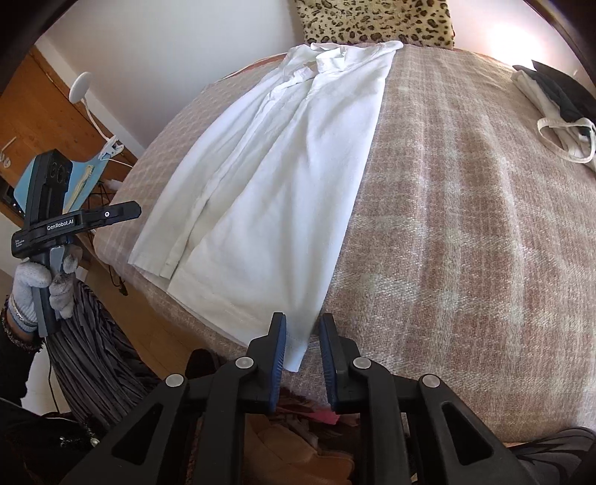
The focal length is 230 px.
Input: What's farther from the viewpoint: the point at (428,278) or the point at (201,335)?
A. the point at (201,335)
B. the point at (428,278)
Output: A.
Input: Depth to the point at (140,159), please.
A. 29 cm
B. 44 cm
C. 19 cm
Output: B.
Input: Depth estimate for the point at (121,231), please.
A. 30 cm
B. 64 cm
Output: A.
